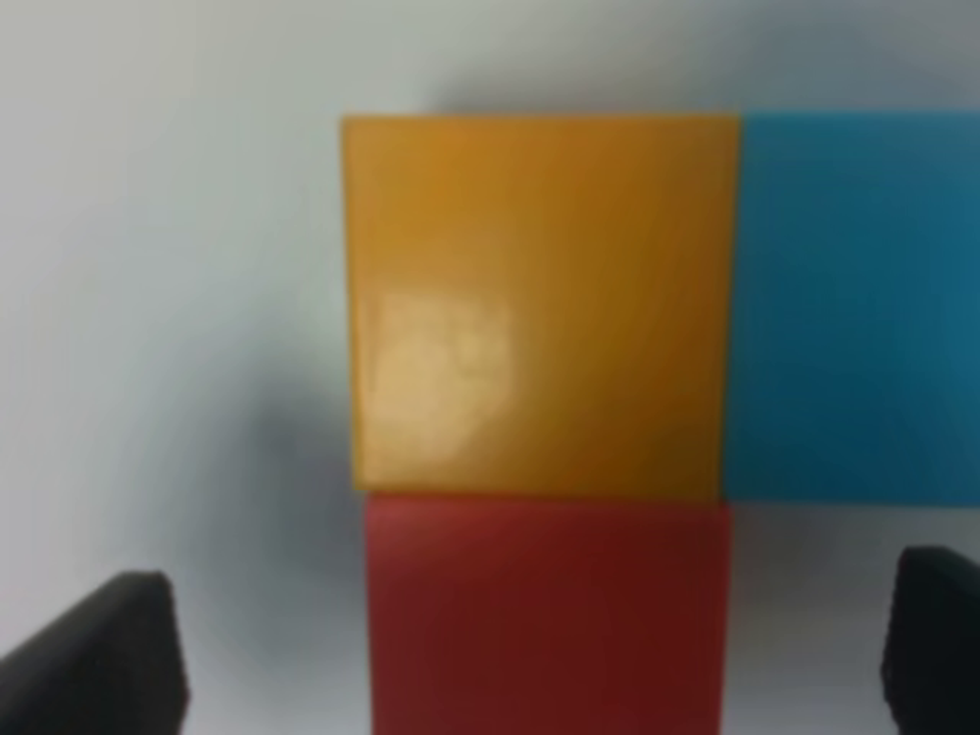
[request] From the wrist camera view, how far is the matte orange cube at (x=536, y=307) from the fingertips, in millimetres?
[reply] 41
